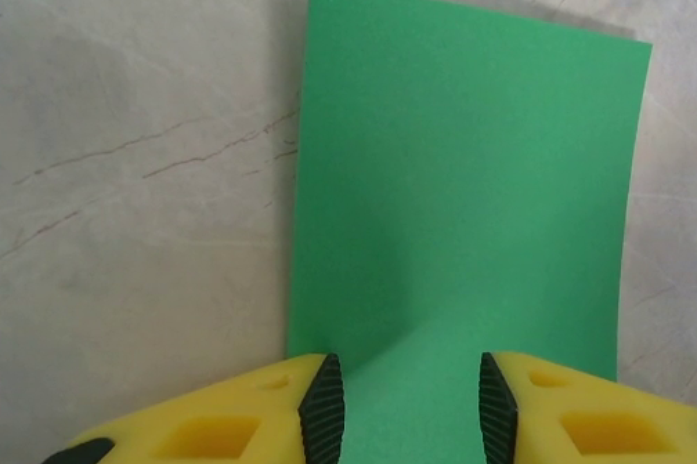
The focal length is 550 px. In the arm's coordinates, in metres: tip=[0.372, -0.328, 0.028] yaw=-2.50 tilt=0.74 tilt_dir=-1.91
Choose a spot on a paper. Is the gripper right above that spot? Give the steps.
Paper: at (466, 200)
Where the gripper would land: (380, 364)
Error right in the picture ≈ 0.019 m
Error up in the picture ≈ 0.029 m
Picture right, in the arm's axes = (cos(yaw), sin(yaw)) = (cos(-2.50), sin(-2.50)) = (-0.801, -0.598)
Picture up, in the arm's axes = (-sin(yaw), cos(yaw)) = (0.598, -0.801)
Move = error right × picture right + error up × picture up = 0.019 × (-0.801, -0.598) + 0.029 × (0.598, -0.801) = (0.002, -0.035) m
New position = tip + move = (0.372, -0.328) + (0.002, -0.035) = (0.374, -0.363) m
Length of the move = √(0.002² + (-0.035)²) = 0.035 m
Lined up (within 0.02 m)? 0.035 ≥ 0.02, so no
